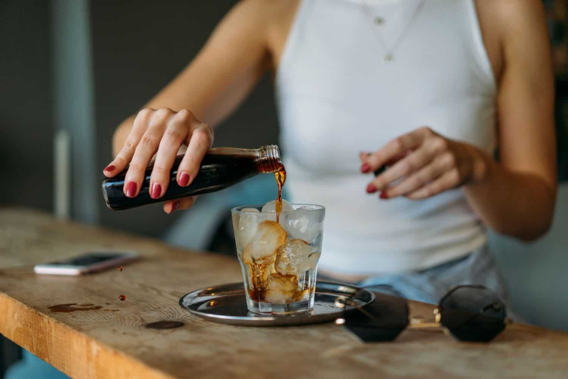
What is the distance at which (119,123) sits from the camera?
3113 mm

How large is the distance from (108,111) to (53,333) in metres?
2.58

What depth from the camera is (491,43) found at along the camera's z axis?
124cm

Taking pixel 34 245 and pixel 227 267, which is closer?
pixel 227 267

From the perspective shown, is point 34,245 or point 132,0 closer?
point 34,245

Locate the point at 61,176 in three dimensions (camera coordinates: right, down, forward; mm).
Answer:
(-1222, -70, 3229)

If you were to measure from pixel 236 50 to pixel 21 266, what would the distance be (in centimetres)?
63

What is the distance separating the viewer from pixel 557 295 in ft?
4.95

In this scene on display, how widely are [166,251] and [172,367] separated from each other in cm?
76

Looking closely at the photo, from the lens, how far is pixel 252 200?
10.3 feet

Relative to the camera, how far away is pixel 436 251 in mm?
1229

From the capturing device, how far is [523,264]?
1626mm

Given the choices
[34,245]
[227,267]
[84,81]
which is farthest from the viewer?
[84,81]

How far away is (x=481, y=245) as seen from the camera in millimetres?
1271

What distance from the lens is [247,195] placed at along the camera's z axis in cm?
319

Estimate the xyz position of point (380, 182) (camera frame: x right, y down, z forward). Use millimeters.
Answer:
(144, -11, 876)

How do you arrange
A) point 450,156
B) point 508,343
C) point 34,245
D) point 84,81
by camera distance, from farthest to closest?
1. point 84,81
2. point 34,245
3. point 450,156
4. point 508,343

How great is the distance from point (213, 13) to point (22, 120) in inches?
48.5

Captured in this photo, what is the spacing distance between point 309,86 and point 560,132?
1.94 m

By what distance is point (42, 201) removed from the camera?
329 centimetres

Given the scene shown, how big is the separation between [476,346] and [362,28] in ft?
2.82

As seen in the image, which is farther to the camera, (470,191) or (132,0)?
(132,0)

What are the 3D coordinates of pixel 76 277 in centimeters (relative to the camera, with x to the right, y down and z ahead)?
(-35, 15, 98)
